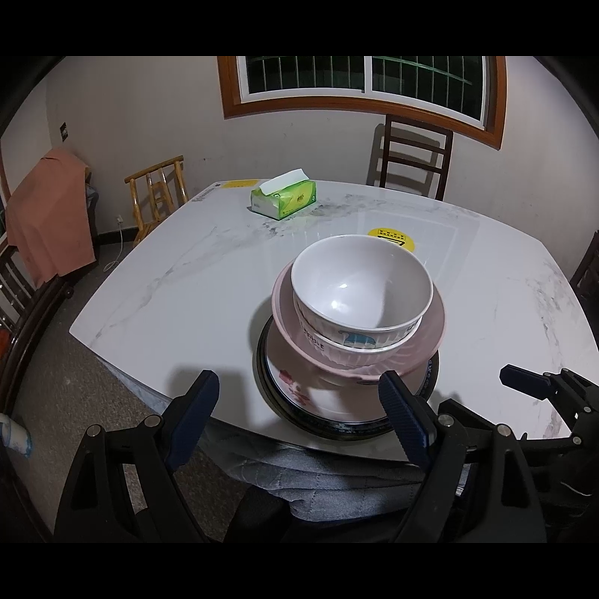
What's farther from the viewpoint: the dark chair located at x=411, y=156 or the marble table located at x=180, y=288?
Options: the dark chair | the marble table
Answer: the dark chair
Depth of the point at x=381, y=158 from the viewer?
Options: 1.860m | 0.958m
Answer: 0.958m
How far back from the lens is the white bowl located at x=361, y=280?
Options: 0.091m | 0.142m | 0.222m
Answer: 0.222m
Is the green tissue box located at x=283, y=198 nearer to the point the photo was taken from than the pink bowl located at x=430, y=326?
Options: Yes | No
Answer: No
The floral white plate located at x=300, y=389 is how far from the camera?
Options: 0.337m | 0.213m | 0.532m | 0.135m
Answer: 0.213m
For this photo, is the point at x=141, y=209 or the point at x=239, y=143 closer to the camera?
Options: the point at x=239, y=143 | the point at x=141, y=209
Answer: the point at x=239, y=143
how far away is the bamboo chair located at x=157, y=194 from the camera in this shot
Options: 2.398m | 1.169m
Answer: 1.169m
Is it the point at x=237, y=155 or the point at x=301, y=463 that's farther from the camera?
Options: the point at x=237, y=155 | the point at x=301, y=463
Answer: the point at x=237, y=155
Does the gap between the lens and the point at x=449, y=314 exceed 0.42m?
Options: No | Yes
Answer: No
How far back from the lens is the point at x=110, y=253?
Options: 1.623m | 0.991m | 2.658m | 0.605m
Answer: 1.623m
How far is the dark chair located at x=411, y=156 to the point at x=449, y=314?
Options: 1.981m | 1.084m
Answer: 1.084m
